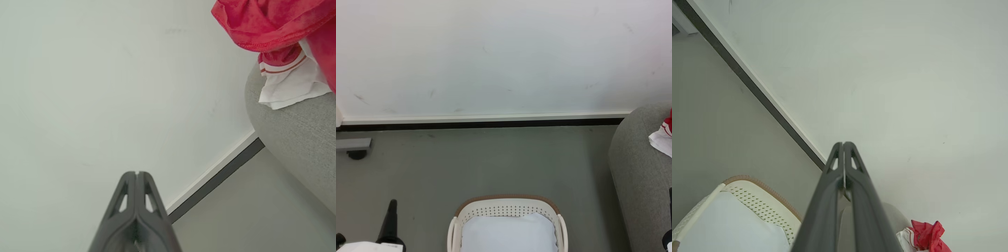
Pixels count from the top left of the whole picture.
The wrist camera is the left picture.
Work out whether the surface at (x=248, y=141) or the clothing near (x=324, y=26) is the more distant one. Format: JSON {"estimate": "surface at (x=248, y=141)"}
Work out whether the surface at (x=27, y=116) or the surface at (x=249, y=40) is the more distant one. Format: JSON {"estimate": "surface at (x=27, y=116)"}
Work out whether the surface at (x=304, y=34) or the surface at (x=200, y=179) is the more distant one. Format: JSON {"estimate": "surface at (x=200, y=179)"}
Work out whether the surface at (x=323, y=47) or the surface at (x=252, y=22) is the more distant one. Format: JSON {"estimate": "surface at (x=252, y=22)"}
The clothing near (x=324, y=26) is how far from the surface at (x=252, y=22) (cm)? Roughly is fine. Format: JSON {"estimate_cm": 8}
